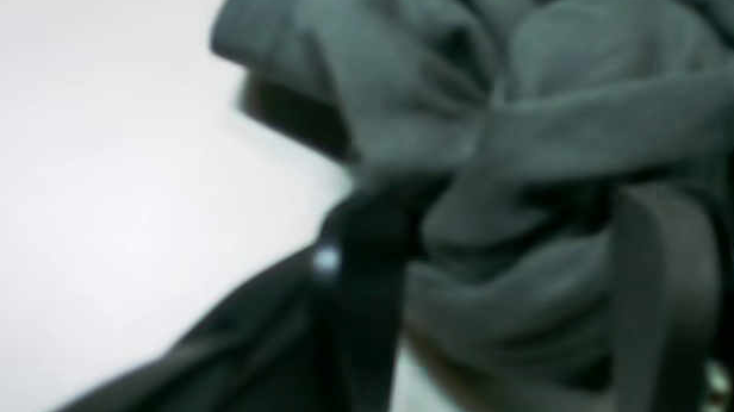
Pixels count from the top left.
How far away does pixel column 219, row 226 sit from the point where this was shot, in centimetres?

Pixel column 219, row 226 sits about 17.2 centimetres away.

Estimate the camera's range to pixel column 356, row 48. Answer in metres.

Pixel column 356, row 48 sits about 0.135 metres away.

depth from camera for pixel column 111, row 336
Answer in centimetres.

15.8 centimetres.

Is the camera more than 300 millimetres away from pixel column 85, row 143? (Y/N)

N

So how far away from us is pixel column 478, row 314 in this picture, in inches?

That's 4.9 inches.

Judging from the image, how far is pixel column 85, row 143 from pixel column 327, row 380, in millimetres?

Looks like 112 millimetres.

